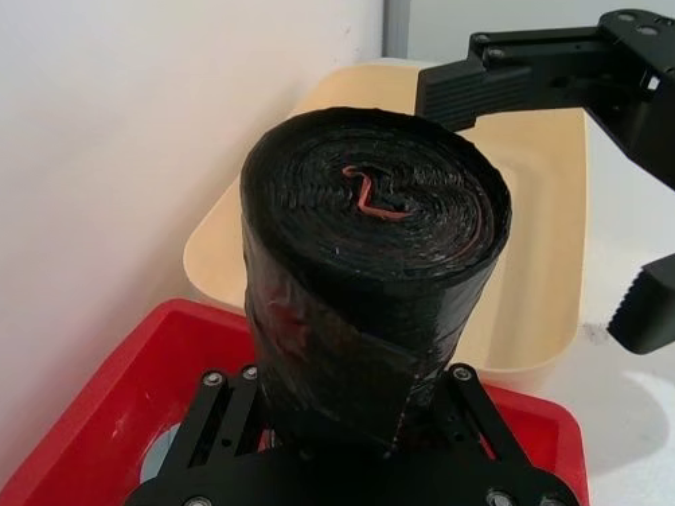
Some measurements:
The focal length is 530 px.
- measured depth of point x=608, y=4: 72.7 centimetres
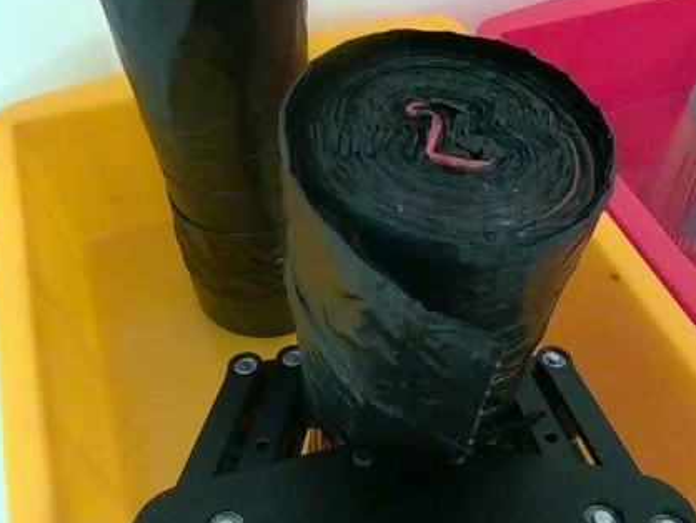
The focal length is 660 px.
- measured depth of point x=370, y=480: 10.8 centimetres
